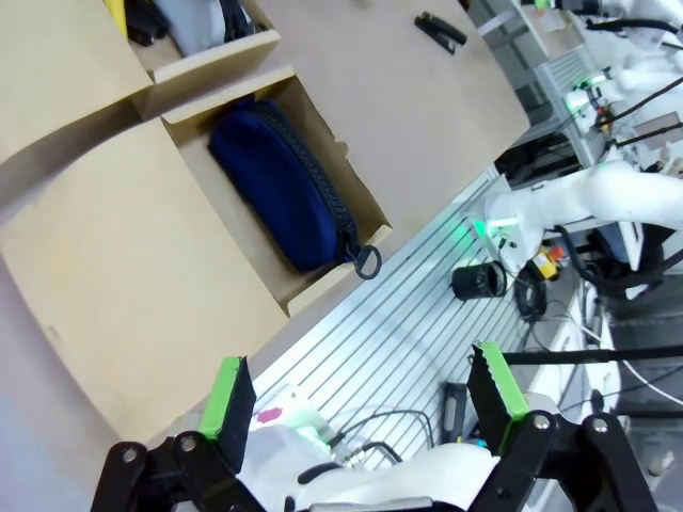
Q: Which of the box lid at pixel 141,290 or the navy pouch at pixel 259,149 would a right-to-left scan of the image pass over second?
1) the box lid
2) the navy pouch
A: 1
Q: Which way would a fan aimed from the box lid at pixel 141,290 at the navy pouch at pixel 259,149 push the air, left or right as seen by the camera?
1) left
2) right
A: 2
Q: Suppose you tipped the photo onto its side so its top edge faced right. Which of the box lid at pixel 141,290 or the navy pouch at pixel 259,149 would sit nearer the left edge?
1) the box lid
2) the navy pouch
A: 1
